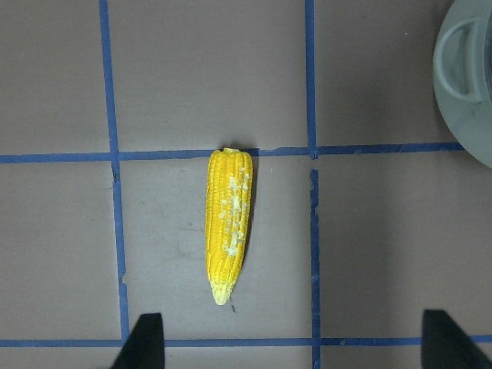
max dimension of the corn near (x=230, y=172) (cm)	18
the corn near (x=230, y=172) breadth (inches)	2
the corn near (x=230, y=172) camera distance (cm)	46
